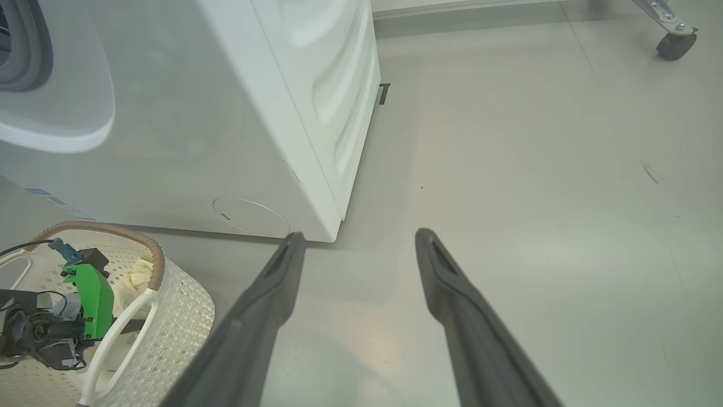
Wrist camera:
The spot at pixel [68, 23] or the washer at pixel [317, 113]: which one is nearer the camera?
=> spot at pixel [68, 23]
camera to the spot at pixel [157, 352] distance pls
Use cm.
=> 28.7
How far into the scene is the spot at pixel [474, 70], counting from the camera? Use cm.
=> 61.0
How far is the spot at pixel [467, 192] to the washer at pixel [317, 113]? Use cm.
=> 26.5
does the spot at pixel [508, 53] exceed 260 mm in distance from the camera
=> Yep
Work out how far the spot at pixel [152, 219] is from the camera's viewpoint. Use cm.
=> 45.4
